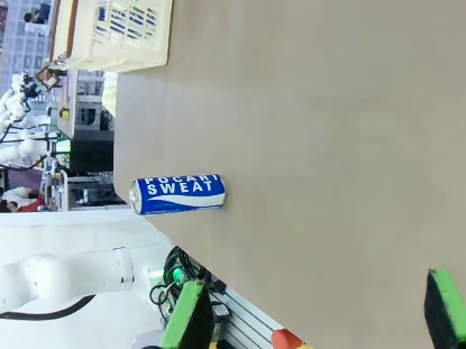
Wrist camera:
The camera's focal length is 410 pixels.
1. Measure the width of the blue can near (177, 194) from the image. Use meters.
0.046 meters
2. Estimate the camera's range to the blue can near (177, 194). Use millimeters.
I'd estimate 506 millimeters.
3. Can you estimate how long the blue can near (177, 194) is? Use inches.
5.1 inches or so.
